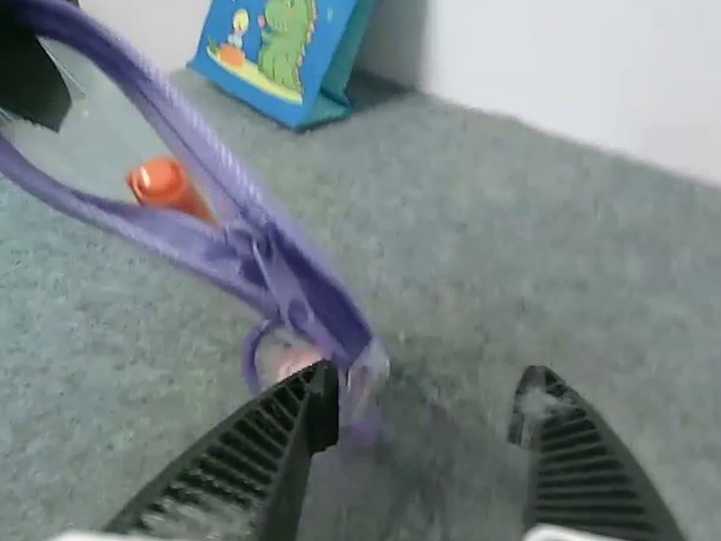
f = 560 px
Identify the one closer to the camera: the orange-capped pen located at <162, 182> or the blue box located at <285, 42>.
The orange-capped pen.

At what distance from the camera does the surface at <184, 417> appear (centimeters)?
29.6 cm.

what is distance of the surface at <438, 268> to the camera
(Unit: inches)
14.7 in.

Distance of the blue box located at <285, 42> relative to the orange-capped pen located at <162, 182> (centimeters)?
43.3 cm.

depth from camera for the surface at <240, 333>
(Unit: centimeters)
33.8 cm.

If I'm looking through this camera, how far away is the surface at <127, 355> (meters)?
0.331 m.

